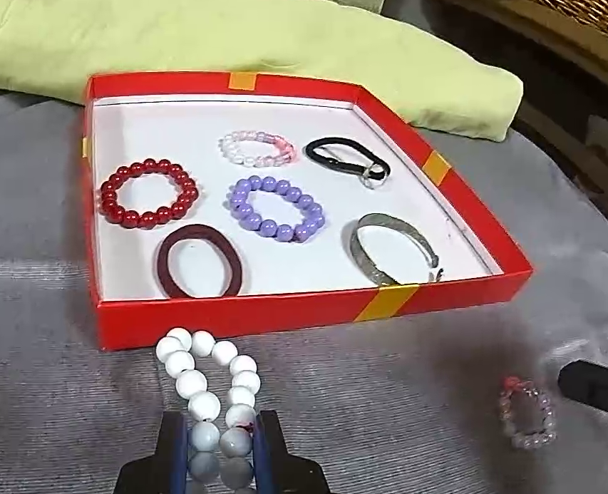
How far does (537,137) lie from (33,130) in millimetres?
996

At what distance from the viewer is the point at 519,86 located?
53.8 cm

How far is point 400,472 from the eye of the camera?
0.165m

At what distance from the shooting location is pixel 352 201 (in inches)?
11.98

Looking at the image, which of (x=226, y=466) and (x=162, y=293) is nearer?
(x=226, y=466)

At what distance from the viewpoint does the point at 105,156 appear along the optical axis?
0.907 feet

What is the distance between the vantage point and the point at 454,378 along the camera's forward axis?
213mm

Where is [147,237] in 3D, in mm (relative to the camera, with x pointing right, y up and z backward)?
(-83, 6, -224)

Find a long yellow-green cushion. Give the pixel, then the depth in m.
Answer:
[108,23], 0.330 m

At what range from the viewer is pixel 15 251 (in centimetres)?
19.5

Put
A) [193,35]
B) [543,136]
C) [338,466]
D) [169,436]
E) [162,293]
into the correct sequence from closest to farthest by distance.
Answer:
[169,436], [338,466], [162,293], [193,35], [543,136]

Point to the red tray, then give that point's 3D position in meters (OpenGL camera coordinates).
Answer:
(308,315), at (0.002, -0.032, -0.202)

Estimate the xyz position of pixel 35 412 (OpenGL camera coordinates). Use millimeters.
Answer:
(-102, -62, -136)

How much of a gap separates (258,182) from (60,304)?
0.144 meters

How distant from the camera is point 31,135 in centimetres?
28.3

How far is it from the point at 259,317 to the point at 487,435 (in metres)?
0.129

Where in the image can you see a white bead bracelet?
[208, 386]

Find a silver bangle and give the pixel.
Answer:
(393, 249)

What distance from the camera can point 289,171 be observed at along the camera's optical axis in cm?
31.1

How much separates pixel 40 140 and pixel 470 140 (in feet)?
1.655

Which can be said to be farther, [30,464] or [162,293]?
[162,293]
